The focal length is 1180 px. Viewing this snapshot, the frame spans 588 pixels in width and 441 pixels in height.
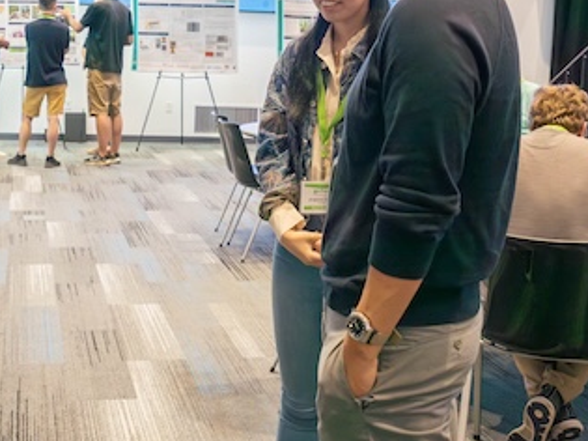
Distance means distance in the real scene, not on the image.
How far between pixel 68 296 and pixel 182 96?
6.90 metres

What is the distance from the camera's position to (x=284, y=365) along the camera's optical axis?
2.54 meters

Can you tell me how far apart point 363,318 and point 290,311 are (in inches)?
32.9

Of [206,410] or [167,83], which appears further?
[167,83]

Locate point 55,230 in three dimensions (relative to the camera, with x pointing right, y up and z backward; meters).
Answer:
(-1.43, -0.06, -7.07)

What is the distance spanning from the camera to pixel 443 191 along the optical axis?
1561 millimetres

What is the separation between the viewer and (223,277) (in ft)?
19.6

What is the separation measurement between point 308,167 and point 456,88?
0.92 metres

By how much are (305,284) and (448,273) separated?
79cm

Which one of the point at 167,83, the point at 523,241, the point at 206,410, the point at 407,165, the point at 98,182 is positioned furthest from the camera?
the point at 167,83

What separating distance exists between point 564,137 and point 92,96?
291 inches

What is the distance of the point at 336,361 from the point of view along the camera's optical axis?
174cm

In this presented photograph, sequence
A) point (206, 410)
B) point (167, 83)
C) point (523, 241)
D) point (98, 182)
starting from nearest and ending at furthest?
point (523, 241), point (206, 410), point (98, 182), point (167, 83)

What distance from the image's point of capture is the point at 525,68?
509 inches

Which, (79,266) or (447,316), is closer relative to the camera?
(447,316)

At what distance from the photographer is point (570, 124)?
11.1 ft

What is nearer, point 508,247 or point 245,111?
point 508,247

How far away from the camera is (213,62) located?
453 inches

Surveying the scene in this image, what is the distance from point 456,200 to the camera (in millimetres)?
1573

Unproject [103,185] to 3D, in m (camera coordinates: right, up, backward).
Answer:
(-1.46, 0.26, -9.06)

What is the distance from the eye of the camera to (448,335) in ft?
5.69

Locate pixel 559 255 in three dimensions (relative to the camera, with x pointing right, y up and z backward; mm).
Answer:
(711, -93, -3146)

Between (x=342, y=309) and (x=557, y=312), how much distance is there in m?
1.57
